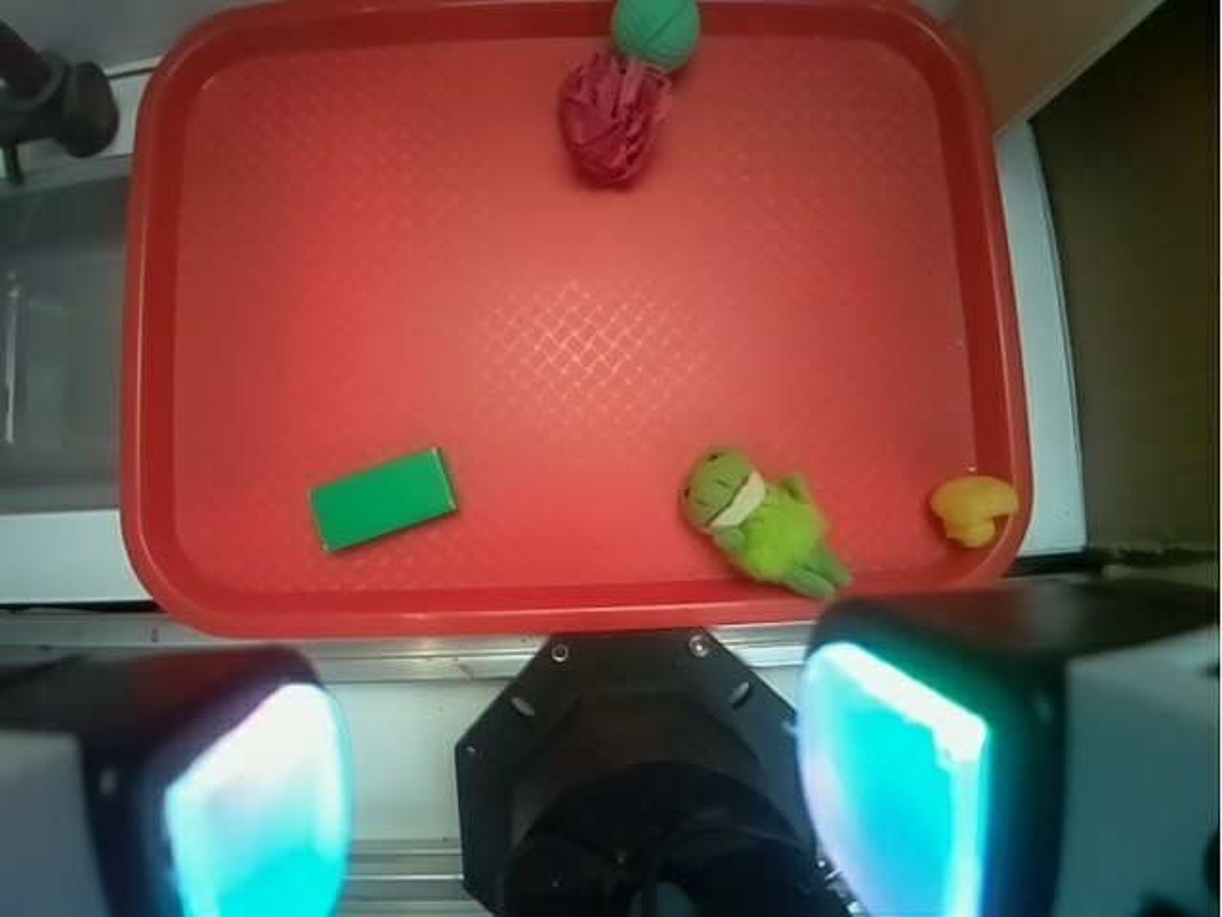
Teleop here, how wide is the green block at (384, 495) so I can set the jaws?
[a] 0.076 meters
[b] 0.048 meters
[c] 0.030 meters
[c]
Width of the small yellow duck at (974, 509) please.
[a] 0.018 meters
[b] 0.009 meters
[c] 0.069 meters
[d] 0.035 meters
[d]
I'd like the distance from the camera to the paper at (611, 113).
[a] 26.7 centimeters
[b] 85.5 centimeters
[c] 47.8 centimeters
[a]
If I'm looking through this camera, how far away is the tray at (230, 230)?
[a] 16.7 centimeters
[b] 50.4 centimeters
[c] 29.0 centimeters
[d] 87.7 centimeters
[c]
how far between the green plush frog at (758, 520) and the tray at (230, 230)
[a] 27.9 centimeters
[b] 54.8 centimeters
[a]
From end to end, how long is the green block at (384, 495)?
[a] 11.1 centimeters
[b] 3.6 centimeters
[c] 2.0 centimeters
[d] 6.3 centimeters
[d]
